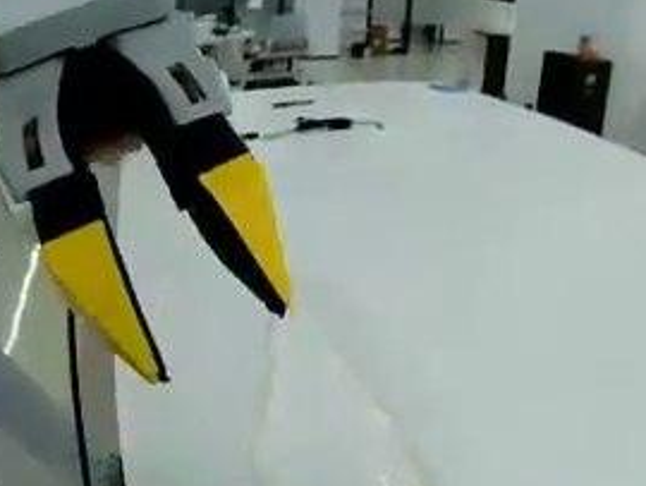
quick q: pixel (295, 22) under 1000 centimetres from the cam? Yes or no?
Yes.
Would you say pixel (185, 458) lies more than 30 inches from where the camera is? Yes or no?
No.
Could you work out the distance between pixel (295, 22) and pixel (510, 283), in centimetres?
It comes to 602.3 centimetres.
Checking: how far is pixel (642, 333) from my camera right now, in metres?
The depth is 0.464 metres.
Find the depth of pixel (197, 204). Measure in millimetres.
I'd say 156 millimetres.
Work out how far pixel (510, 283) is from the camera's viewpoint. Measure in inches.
It's roughly 22.3 inches from the lens.
